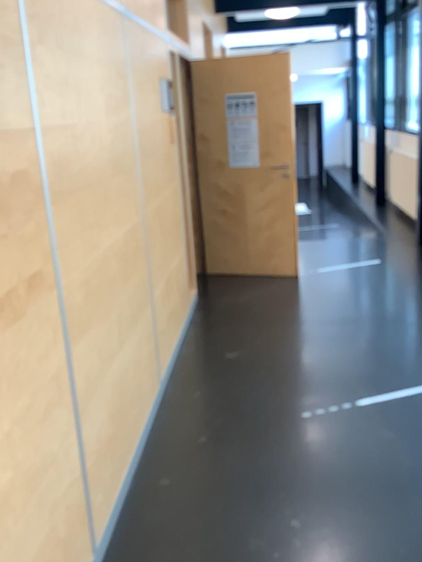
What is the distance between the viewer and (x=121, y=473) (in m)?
3.06

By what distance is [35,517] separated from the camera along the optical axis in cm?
197

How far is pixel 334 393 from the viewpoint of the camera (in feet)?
12.8

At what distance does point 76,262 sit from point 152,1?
2970 mm

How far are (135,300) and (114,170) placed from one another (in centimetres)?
67

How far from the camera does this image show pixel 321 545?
258cm

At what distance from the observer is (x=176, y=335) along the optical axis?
4698mm

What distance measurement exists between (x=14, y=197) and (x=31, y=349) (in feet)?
1.39

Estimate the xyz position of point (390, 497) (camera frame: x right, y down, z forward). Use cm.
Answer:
(73, 88, 285)

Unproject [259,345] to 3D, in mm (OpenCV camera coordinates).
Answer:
(320, 428, 4740)

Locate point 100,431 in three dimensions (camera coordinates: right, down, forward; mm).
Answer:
(-418, 573, 2727)

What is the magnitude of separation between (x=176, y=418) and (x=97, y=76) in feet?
5.78

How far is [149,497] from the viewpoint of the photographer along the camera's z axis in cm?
301

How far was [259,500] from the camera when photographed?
9.60 feet

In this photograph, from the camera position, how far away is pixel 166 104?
16.3 feet

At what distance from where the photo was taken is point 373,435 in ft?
11.1
